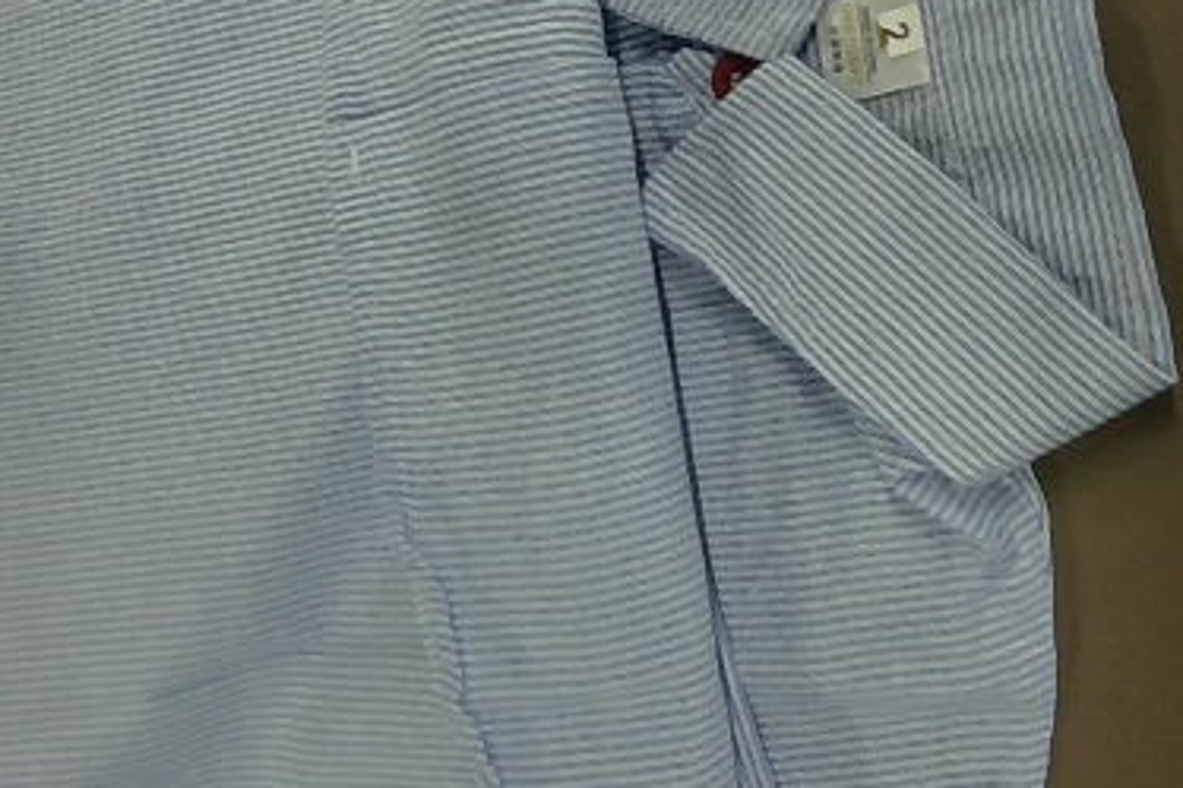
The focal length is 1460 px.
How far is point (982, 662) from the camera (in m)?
0.30
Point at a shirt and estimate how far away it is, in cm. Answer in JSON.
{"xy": [434, 507], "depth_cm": 32.8}
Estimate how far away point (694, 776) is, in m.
0.32
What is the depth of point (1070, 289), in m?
0.30
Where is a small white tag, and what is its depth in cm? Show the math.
Pixel: (871, 26)
Endpoints: (817, 46), (923, 27)
Apparent span = sqrt((923 - 817)**2 + (46 - 27)**2) = 108 px
Physical span ~ 2.4 cm
Depth = focal length * physical span / apparent span = 1460 * 2.4 / 108 = 32.4 cm
